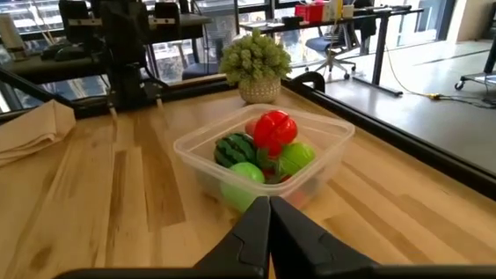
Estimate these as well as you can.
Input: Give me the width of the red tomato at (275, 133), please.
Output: Around 5.1 cm across.
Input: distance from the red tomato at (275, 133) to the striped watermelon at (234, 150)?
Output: approx 5.5 cm
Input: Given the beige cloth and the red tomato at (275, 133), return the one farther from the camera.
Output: The beige cloth is the farther one.
